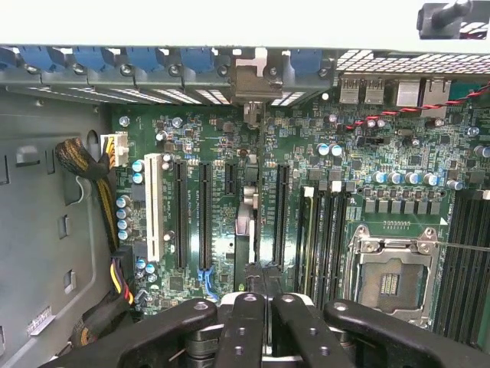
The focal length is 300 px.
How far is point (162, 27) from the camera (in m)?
0.083
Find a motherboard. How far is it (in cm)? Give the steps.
Pixel: (334, 193)
Endpoints: (118, 197), (460, 216)
Size in pixels = √((460 - 118)² + (216 - 197)²) = 343 px
Actual size ≈ 27.8 cm
Distance from the camera = focal length · actual size / size in pixels = 300 · 27.8 / 343 = 24.3 cm
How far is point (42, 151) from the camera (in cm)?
17.0
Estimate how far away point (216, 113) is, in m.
0.233
